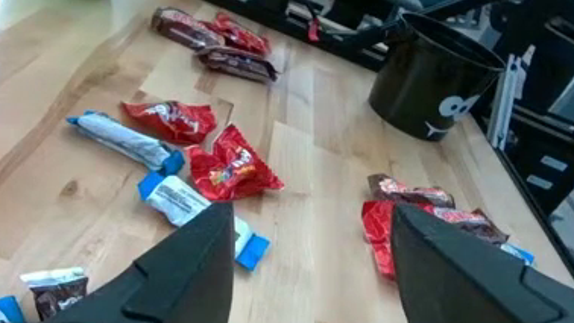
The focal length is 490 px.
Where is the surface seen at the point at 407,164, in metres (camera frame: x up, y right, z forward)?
(-0.003, 0.132, 0.546)

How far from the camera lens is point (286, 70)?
24.54 inches

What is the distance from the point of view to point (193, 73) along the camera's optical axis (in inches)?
20.05

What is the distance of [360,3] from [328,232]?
0.786 meters

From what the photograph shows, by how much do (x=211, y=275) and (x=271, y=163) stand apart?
1.166ft

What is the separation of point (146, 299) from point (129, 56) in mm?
459

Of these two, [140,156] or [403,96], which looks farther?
[403,96]

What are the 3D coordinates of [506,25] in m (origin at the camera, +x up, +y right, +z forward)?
(0.207, 0.331, 0.742)

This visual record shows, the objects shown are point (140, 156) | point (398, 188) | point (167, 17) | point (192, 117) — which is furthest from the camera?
point (167, 17)

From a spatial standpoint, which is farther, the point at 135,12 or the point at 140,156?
the point at 135,12

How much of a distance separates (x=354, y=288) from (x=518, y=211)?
12.06 inches

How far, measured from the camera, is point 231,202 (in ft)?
1.186

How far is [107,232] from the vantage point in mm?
297

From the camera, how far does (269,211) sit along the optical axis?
37.8 centimetres

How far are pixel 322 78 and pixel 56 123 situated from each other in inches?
14.88

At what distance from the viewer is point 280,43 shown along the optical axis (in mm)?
693

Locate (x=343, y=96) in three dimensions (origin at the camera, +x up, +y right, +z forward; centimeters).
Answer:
(8.4, 7.2, 62.9)

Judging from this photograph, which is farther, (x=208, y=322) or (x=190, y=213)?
(x=190, y=213)

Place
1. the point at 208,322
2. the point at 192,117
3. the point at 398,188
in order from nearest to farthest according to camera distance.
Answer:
the point at 208,322, the point at 192,117, the point at 398,188

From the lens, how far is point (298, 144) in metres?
0.480

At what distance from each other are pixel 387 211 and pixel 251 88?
21.7cm

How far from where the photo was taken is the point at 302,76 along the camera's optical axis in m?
0.631

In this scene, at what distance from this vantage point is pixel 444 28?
2.181ft
